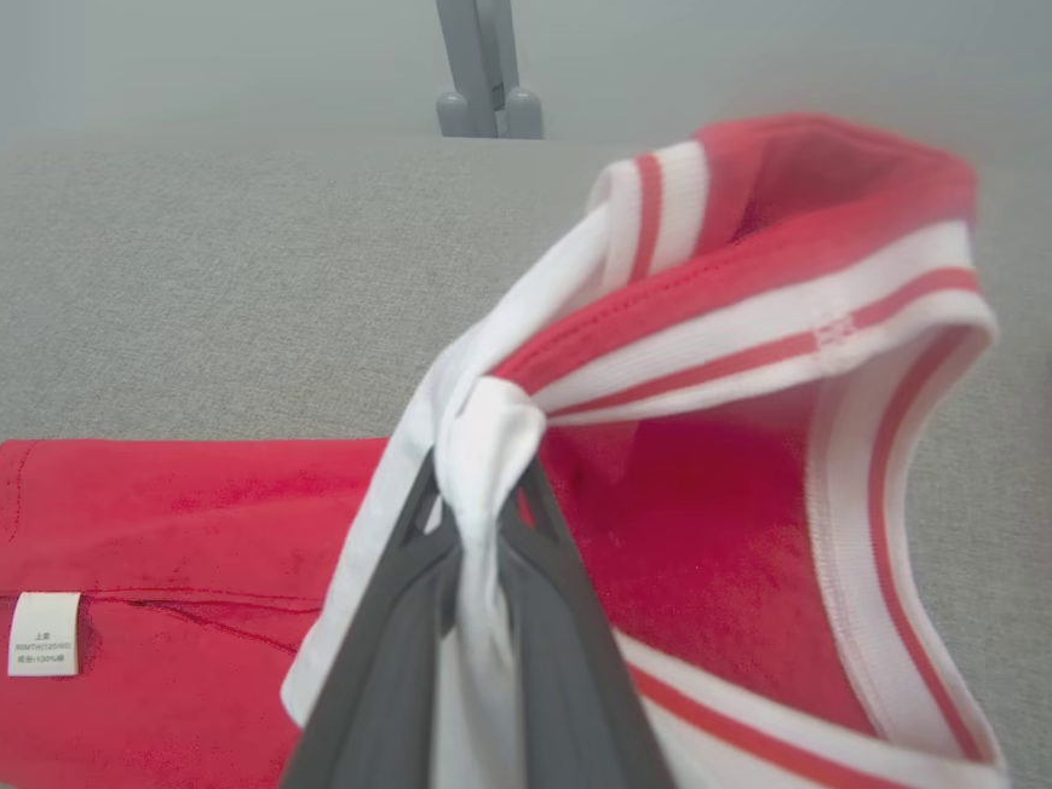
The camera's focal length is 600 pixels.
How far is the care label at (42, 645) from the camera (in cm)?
22.1
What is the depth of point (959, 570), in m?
0.204
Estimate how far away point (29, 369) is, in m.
0.334
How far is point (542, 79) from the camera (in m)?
0.650
